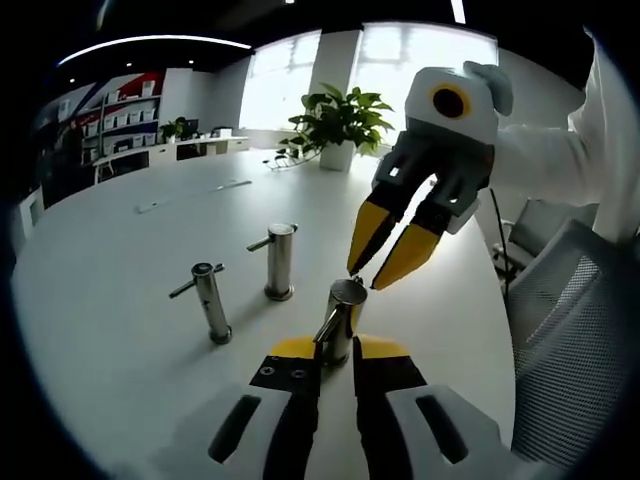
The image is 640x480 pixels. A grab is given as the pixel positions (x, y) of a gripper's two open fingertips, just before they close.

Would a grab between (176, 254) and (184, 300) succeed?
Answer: No

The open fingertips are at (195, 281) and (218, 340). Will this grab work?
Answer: Yes

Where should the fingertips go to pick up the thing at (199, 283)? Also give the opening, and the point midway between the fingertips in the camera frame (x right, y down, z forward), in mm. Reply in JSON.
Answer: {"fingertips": [[156, 322], [256, 295]], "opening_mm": 75, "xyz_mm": [-81, 42, 113]}

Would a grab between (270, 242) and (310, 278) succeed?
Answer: Yes

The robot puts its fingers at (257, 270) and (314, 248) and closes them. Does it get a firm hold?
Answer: No

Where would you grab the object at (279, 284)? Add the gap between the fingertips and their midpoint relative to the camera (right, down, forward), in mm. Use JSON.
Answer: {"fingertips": [[238, 261], [316, 268]], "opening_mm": 66, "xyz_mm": [-46, 17, 168]}

